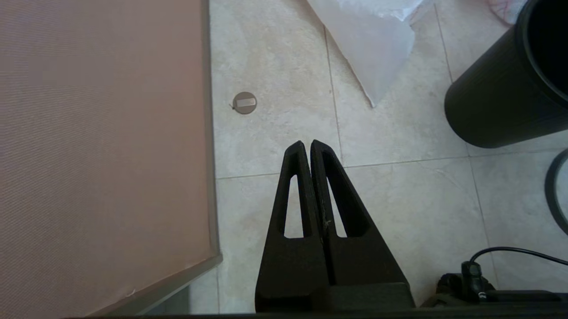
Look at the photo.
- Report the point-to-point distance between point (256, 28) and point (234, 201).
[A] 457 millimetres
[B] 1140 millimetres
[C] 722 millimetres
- A
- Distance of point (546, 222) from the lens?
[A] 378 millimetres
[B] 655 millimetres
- B
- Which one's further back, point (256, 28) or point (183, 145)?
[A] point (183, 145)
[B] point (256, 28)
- B
